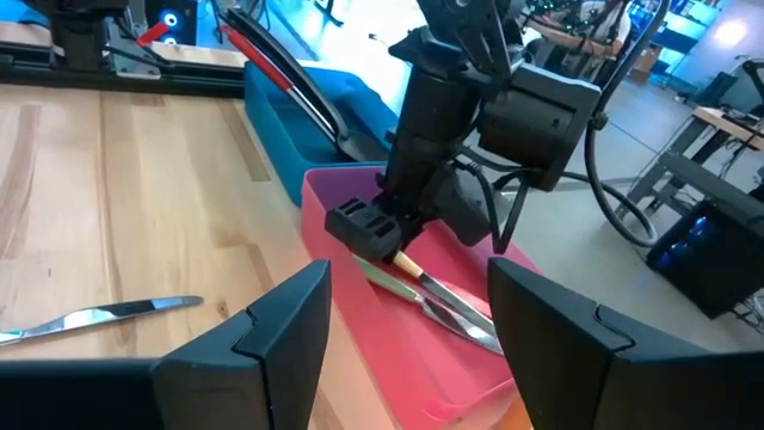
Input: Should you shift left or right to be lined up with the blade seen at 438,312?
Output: Right
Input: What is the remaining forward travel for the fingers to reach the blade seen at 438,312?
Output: Approx. 22.2 centimeters
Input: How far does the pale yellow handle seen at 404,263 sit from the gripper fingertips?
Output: Approx. 29.4 centimeters
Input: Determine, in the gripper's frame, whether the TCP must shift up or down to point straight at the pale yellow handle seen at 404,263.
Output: Down
